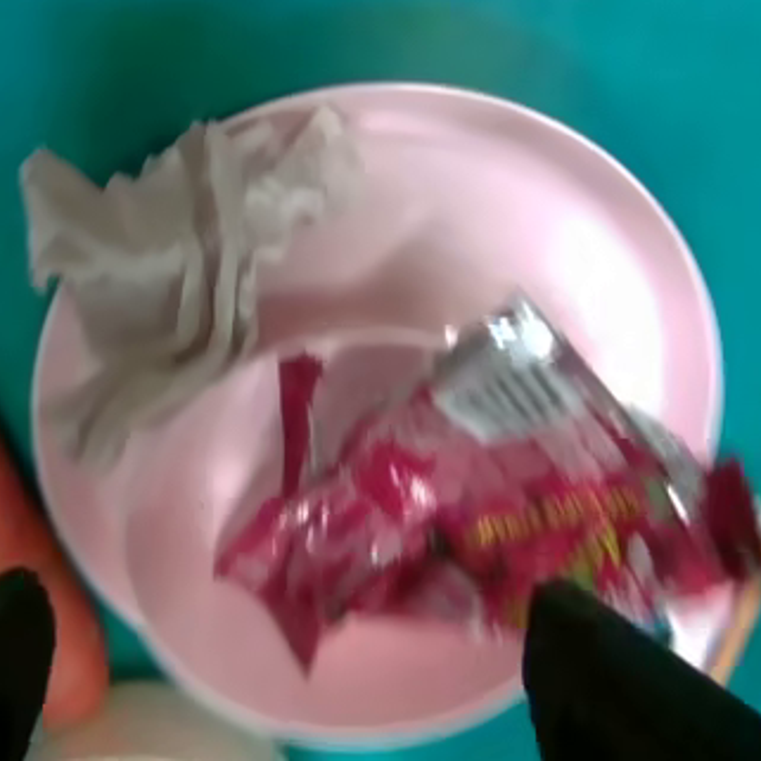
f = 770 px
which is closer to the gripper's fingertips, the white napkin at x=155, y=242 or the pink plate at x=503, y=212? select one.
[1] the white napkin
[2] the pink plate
[1]
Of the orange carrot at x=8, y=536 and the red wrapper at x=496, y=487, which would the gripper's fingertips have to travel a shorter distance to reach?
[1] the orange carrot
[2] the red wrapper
[2]
